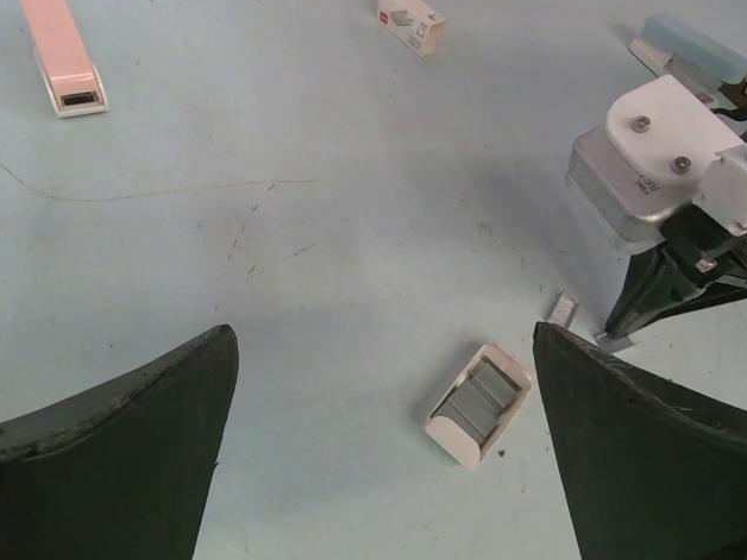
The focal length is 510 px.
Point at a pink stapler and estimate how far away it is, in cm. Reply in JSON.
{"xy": [70, 75], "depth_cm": 27.1}
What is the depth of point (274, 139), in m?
0.324
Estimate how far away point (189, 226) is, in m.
0.276
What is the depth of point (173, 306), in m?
0.251
